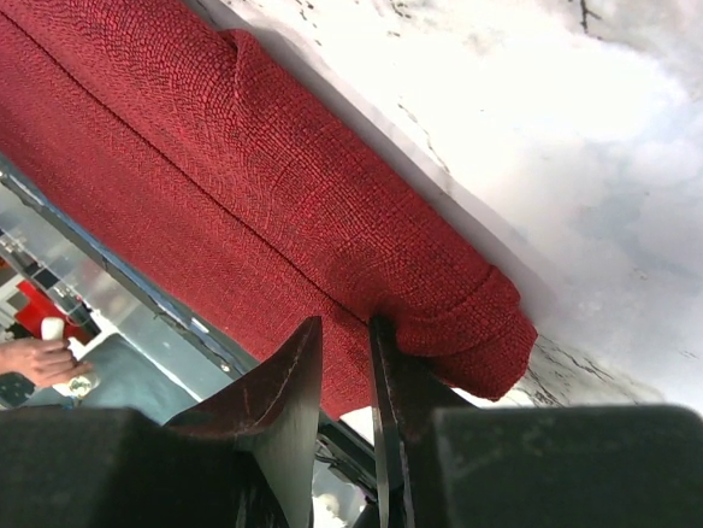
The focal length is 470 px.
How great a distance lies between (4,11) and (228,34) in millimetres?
94

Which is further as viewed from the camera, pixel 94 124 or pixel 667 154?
pixel 94 124

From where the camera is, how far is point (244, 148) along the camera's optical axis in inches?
4.17

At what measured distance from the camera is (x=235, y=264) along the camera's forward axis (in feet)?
0.564

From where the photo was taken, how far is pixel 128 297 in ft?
1.518

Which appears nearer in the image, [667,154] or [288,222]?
[667,154]

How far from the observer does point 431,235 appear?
9.9 cm

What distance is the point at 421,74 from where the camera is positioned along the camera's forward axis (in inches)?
3.13

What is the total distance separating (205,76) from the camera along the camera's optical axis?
0.101 meters

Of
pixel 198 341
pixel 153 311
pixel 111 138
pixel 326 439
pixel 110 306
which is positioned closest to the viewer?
pixel 111 138

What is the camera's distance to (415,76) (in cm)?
8.1

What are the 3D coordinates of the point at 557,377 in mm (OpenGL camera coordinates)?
(53, -29, -119)

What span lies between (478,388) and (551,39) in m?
0.077

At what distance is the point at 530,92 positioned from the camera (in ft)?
0.230

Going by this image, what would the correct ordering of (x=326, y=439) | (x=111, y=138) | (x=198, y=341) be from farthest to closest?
1. (x=198, y=341)
2. (x=326, y=439)
3. (x=111, y=138)

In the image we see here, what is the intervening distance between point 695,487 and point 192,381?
710mm

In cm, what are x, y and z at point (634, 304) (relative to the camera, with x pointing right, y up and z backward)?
(5.3, -0.8, -8.7)

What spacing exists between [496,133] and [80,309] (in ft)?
3.360

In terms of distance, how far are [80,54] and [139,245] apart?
0.107 meters

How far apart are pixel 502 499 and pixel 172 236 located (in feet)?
0.610

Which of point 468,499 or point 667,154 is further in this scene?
point 667,154

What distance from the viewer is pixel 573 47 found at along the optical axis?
62 millimetres

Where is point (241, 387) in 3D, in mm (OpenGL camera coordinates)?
(-21, -24, -91)
